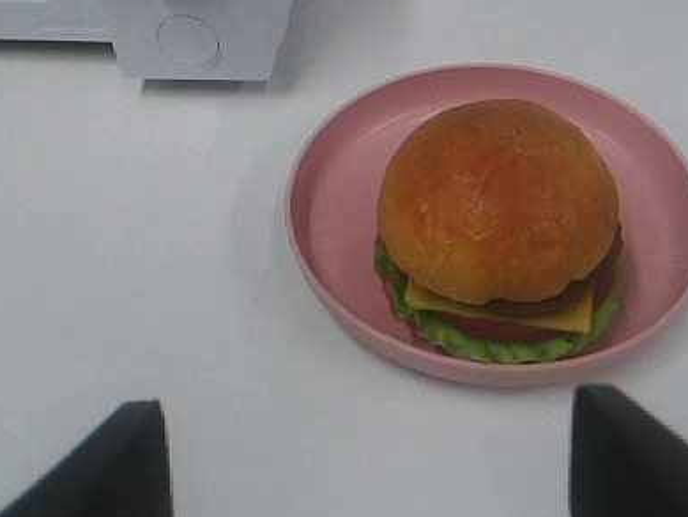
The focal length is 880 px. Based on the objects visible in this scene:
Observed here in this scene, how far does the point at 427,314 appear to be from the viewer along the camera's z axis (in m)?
0.387

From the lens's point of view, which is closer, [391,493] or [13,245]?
[391,493]

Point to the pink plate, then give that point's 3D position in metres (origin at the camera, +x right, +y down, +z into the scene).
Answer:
(322, 213), at (-0.011, -0.024, 0.463)

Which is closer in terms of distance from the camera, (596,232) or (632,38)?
(596,232)

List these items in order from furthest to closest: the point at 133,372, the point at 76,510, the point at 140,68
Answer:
the point at 140,68, the point at 133,372, the point at 76,510

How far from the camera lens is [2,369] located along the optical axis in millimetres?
421

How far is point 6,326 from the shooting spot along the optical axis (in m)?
0.436

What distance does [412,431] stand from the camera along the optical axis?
1.291ft

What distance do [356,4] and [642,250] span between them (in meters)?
0.270

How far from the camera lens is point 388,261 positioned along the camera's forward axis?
40.0 cm

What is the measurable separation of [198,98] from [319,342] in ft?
0.645

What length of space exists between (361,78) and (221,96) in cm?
8.7

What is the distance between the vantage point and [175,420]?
400 millimetres

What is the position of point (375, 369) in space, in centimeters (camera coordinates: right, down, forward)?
(1.5, 5.1, 41.4)

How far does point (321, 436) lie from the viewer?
0.393 meters

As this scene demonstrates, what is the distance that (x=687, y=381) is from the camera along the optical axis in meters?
0.405

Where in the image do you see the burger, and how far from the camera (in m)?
(501, 229), 0.345 m

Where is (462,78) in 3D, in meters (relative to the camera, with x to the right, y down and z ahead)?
(0.068, -0.103, 0.501)

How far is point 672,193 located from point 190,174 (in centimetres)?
26.0
